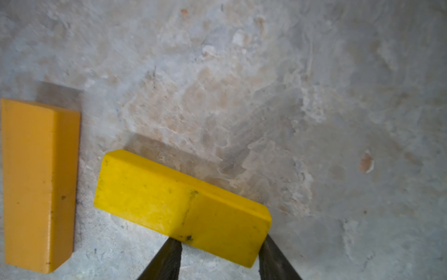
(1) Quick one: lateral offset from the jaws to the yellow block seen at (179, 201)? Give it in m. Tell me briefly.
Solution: Something like 0.02 meters to the left.
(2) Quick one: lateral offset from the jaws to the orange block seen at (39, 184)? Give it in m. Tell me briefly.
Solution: Something like 0.10 meters to the left.
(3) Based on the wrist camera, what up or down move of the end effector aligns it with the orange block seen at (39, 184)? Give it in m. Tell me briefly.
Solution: A correction of 0.03 meters up.
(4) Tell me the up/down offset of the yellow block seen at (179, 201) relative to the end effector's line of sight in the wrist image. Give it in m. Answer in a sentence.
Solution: The yellow block seen at (179, 201) is 0.03 meters up.
